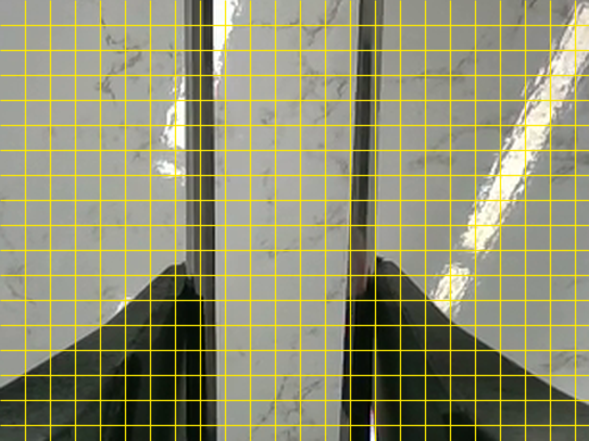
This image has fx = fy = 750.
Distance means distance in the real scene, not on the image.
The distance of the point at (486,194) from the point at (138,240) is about 14.2 cm.
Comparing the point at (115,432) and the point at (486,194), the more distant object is the point at (486,194).
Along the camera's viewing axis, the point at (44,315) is 34.0 cm out.
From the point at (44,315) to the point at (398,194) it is 16.8 cm.
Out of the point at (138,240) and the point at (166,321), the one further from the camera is the point at (138,240).
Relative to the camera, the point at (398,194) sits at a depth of 29.4 cm.
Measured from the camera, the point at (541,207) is 29.0 cm away.
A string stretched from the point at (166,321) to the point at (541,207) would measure 21.3 cm.
